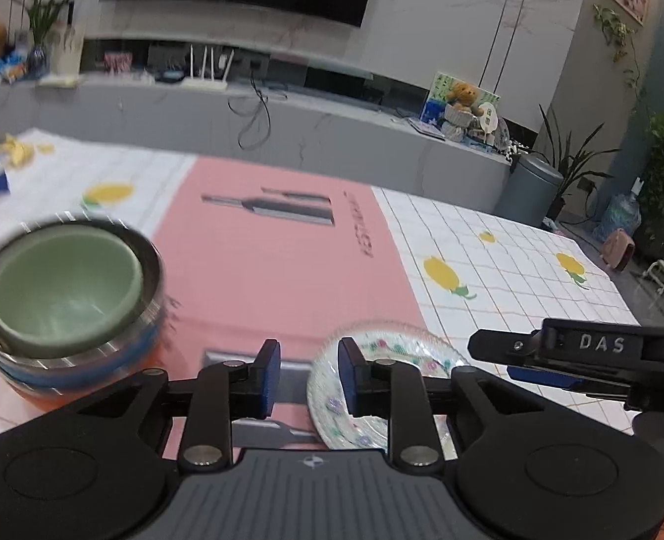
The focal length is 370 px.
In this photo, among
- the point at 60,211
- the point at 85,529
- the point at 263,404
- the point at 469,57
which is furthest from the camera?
the point at 469,57

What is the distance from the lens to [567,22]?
4.524 feet

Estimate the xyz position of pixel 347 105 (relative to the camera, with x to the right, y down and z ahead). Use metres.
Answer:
(0.081, -0.773, 1.629)

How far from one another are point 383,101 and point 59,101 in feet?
5.072

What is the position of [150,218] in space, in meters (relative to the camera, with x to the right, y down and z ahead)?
(-0.210, -0.059, 0.390)

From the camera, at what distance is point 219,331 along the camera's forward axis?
0.968 ft

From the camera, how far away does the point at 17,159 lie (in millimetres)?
393

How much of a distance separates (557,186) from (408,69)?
88.8 cm

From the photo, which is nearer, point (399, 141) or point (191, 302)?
point (191, 302)

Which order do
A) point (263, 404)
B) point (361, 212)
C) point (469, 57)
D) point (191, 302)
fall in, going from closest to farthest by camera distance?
point (263, 404) < point (191, 302) < point (361, 212) < point (469, 57)

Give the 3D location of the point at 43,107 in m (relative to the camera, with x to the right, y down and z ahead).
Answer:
(-1.310, -0.736, 1.179)

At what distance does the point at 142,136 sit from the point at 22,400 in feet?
4.870

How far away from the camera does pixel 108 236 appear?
8.03 inches

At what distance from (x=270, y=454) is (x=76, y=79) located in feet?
6.041

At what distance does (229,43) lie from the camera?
4.593 feet

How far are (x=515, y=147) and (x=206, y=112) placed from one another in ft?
4.976

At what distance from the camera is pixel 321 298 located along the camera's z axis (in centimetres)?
36.3

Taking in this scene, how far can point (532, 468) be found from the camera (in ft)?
0.168

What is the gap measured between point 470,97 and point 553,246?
1199 millimetres

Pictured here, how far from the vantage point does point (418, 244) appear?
501mm

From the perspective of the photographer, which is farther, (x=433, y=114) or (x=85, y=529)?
(x=433, y=114)

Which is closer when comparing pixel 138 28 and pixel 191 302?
pixel 191 302

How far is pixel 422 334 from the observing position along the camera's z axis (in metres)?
0.322
